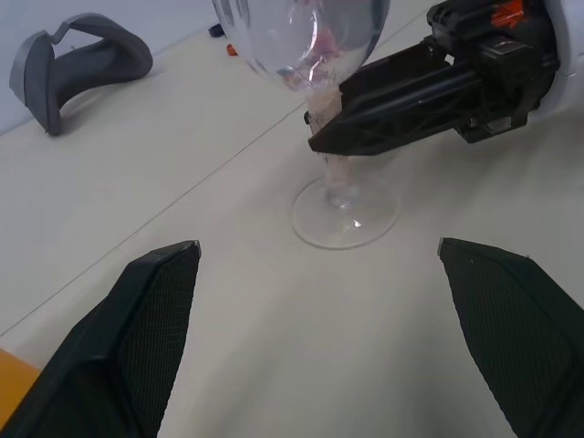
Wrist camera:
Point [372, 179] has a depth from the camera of nine inches.
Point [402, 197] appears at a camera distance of eight inches.
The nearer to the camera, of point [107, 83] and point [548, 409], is point [548, 409].
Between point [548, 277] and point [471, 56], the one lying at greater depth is point [471, 56].
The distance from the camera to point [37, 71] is fifteen inches.
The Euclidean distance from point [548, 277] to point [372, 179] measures six inches.
